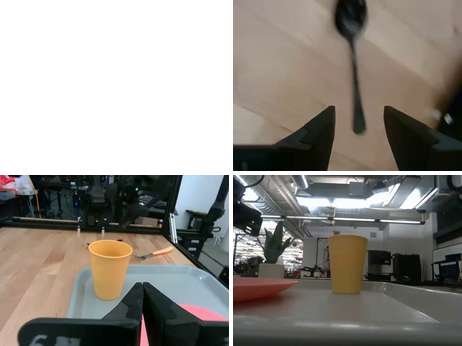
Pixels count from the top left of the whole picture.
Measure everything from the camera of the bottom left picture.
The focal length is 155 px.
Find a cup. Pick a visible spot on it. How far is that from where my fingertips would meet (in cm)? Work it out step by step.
Where the fingertips would meet: pixel (141, 288), depth ≈ 11.0 cm
Cup: pixel (110, 269), depth ≈ 27.6 cm
Ahead = object depth - fingertip depth = 27.6 - 11.0 = 16.6 cm
Right of the fingertips ≈ -4.0 cm
Down from the fingertips ≈ -0.6 cm
Distance = sqrt(ahead^2 + right^2 + down^2) = sqrt(16.6^2 + (-4.0)^2 + (-0.6)^2) = 17.1 cm
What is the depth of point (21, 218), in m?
0.711
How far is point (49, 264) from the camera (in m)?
0.417
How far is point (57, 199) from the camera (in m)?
3.058
